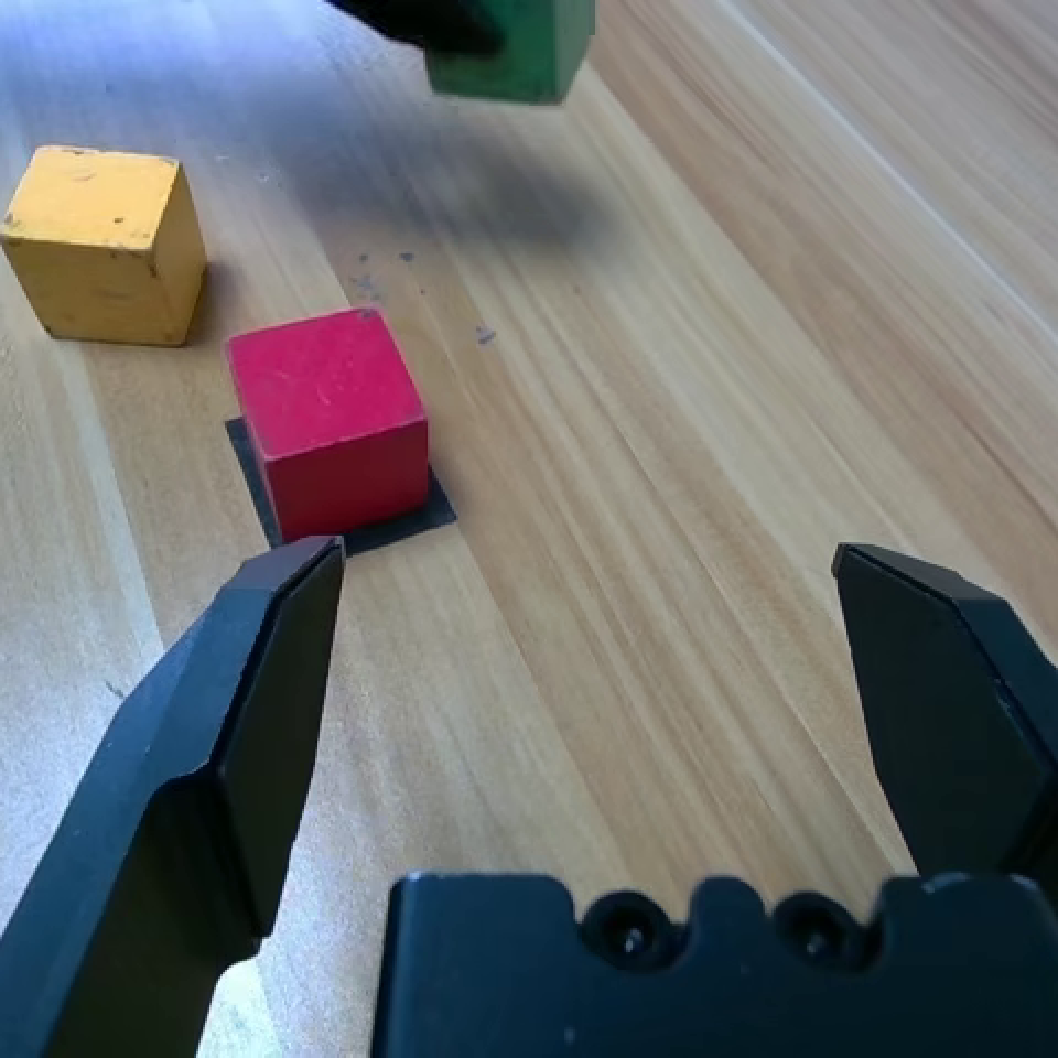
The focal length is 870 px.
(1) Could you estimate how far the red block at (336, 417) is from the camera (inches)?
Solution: The camera is 8.1 in from the red block at (336, 417).
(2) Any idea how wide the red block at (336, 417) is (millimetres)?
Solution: roughly 40 mm
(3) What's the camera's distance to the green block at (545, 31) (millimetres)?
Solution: I'd say 227 mm.
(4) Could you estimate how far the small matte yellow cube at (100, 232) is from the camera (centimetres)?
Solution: Maybe 22.9 cm.
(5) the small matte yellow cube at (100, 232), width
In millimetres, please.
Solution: Around 56 mm across.
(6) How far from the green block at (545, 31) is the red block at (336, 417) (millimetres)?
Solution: Best guess: 118 mm.
